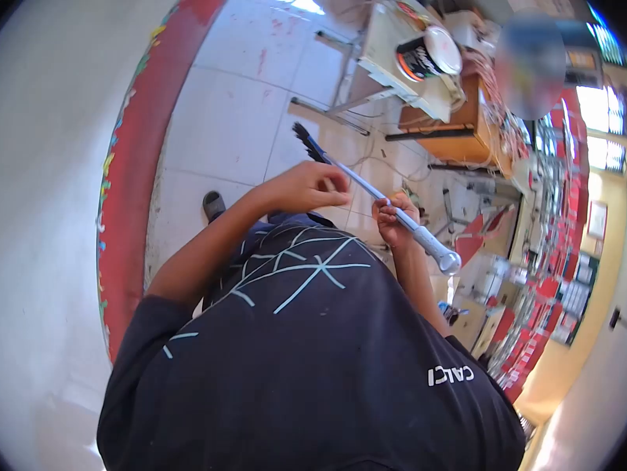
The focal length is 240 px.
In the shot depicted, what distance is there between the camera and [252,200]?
313mm

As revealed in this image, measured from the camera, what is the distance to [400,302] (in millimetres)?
258

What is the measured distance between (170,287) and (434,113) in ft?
3.522

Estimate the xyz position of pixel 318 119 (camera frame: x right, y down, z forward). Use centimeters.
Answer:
(3.7, -68.6, 131.8)

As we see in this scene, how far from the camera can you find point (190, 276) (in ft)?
0.910

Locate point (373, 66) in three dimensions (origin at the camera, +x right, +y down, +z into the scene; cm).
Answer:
(21.1, -57.9, 65.9)

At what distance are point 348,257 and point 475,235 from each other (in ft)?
4.956

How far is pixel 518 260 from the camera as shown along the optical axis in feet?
5.916

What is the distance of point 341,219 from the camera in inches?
62.51

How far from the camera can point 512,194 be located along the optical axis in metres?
1.857

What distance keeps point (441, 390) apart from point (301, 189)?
0.288 m

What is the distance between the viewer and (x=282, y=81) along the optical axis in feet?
3.825

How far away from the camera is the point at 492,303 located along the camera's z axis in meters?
2.265

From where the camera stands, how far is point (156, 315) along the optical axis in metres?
0.237

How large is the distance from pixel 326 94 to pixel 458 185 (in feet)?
5.166

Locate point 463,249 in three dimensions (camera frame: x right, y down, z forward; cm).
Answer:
(104.0, 8.8, 143.0)
